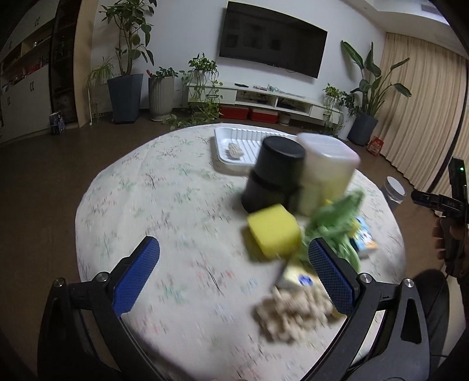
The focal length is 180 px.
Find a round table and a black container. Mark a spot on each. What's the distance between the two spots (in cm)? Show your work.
Round table: pixel (164, 205), depth ~ 27.2 cm
Black container: pixel (273, 173), depth ~ 24.4 cm
Offset across the image ~ 17.0 cm
Depth offset = 27.2 - 24.4 = 2.8 cm
Total distance = sqrt(offset across the image**2 + depth offset**2) = sqrt(17.0**2 + 2.8**2) = 17.2 cm
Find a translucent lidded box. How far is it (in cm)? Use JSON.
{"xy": [325, 170], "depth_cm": 24.7}
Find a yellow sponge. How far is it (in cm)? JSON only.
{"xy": [274, 233], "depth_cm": 21.8}
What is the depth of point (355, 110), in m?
1.968
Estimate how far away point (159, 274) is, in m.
0.184
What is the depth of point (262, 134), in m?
0.514
